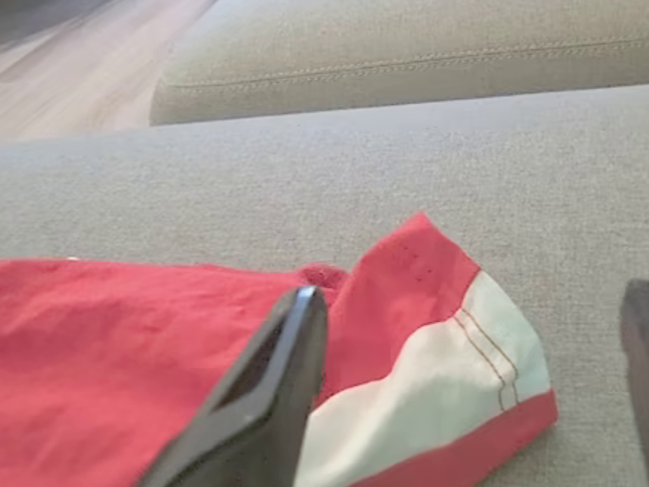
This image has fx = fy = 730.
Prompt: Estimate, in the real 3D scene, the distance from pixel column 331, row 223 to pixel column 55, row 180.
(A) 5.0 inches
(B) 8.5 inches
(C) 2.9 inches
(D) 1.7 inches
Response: (B)

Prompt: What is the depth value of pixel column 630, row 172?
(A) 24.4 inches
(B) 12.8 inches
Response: (B)

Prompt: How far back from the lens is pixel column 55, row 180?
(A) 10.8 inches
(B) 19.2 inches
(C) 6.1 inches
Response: (B)

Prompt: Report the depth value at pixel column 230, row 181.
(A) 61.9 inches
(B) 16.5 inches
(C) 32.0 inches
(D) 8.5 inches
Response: (B)

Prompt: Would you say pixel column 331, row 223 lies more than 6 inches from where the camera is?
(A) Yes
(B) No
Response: (A)

